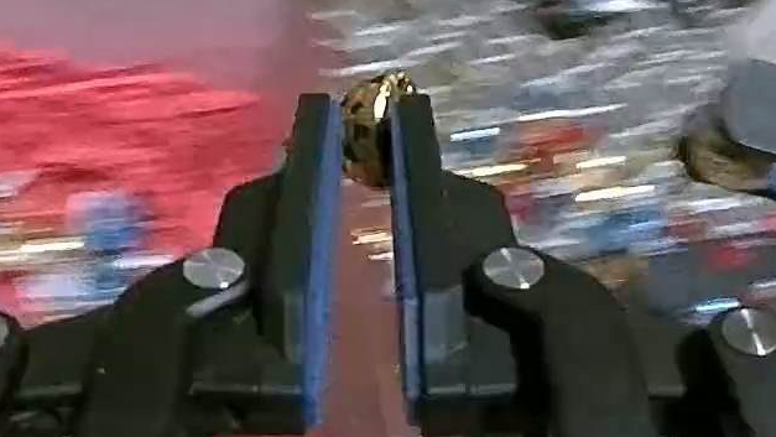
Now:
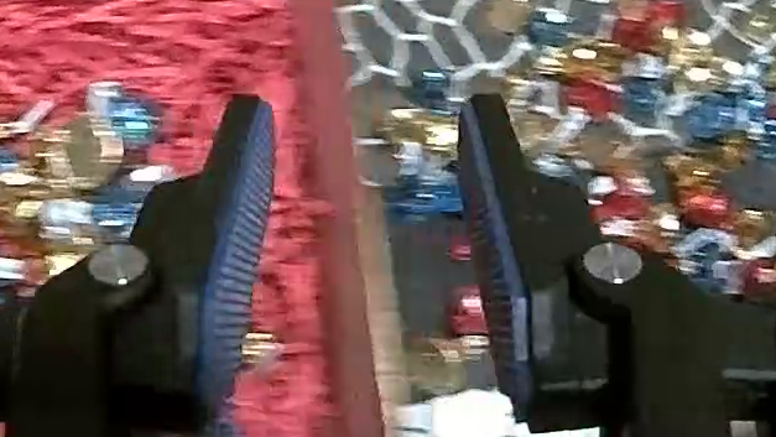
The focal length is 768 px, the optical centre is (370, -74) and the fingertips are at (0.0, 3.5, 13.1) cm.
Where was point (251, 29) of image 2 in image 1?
[224, 122]
